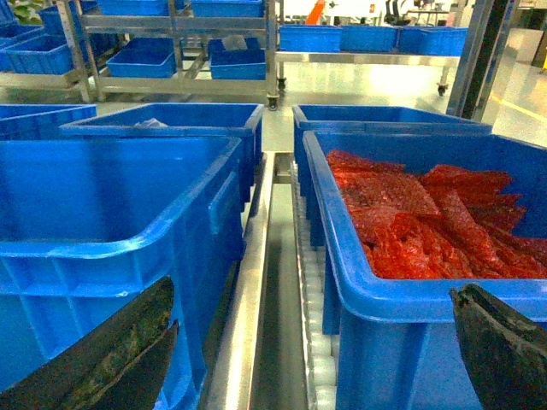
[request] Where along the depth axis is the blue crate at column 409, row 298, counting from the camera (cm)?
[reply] The blue crate at column 409, row 298 sits about 16.4 cm away.
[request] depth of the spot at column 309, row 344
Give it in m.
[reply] Its depth is about 0.361 m.
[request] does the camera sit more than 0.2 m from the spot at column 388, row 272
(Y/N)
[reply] Y
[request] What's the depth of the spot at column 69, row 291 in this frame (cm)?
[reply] Roughly 18.6 cm from the viewpoint.
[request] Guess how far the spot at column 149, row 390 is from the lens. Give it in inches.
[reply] The camera is 3.4 in from the spot at column 149, row 390.
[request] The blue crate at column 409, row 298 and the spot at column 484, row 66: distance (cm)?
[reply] About 85.7 cm apart.
